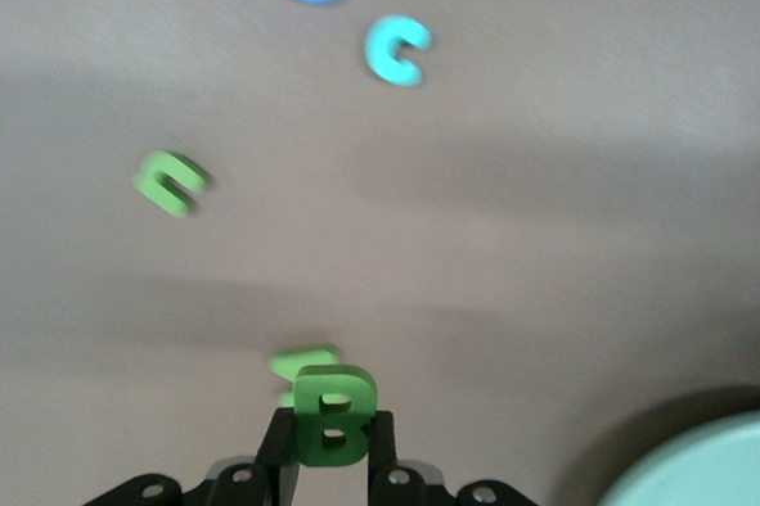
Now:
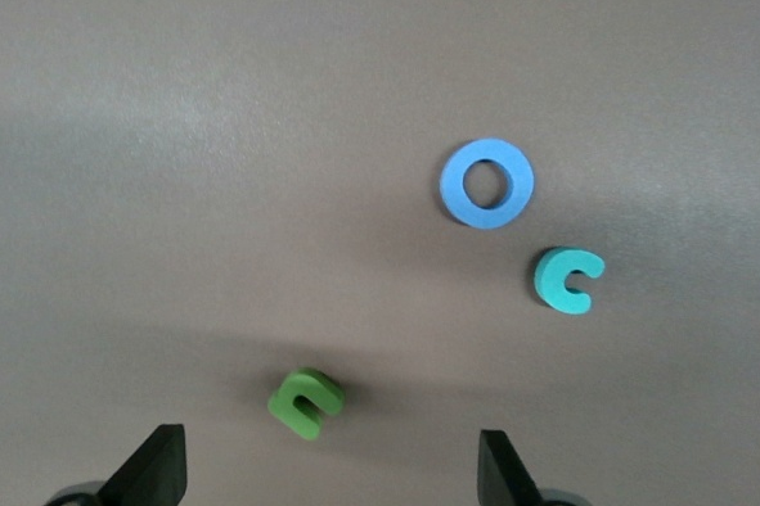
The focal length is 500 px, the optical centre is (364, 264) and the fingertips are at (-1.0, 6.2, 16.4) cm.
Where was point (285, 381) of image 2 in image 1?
[146, 157]
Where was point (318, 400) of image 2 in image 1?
[179, 177]
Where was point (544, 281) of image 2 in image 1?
[375, 55]
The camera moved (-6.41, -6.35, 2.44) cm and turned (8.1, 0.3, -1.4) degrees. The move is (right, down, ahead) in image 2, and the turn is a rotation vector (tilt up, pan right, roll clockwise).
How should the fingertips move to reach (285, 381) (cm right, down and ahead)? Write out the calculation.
Same point in image 1: (146, 157)
Lens distortion: small
Corrected for the turn = (146, 157) rotated by (-8.1, -0.3, 1.4) degrees = (149, 224)
Disparity in y = 224 - 381 = -157 px
Pixels from centre = 224 - 264 = -40 px
Depth = (focal length · move down - pixels from centre · move ahead) / disparity = (500 · (-6.35) - (-40) · 2.44) / (-157) = (-3175 - (-97.6)) / (-157) = -3077.4 / (-157) = 19.6 cm
Right of the camera = (x - centre x) · depth / focal length = (285 - 364) · 19.6 / 500 = -3.1 cm
Down from the camera = (y - centre y) · depth / focal length = (381 - 264) · 19.6 / 500 = 4.6 cm
Offset = (right, down, depth) - fingertips = (-3.1, 4.6, 19.6) - (-1.0, 6.2, 16.4) = (-2.1, -1.6, 3.2) cm
Between the fingers? no
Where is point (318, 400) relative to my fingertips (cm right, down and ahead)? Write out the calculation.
Same point in image 1: (179, 177)
Lens distortion: small
Corrected for the turn = (179, 177) rotated by (-8.1, -0.3, 1.4) degrees = (180, 244)
Disparity in y = 244 - 400 = -156 px
Pixels from centre = 244 - 264 = -20 px
Depth = (focal length · move down - pixels from centre · move ahead) / disparity = (500 · (-6.35) - (-20) · 2.44) / (-156) = (-3175 - (-48.8)) / (-156) = -3126.2 / (-156) = 20.0 cm
Right of the camera = (x - centre x) · depth / focal length = (318 - 364) · 20.0 / 500 = -1.8 cm
Down from the camera = (y - centre y) · depth / focal length = (400 - 264) · 20.0 / 500 = 5.4 cm
Offset = (right, down, depth) - fingertips = (-1.8, 5.4, 20.0) - (-1.0, 6.2, 16.4) = (-0.8, -0.8, 3.6) cm
Between the fingers? no
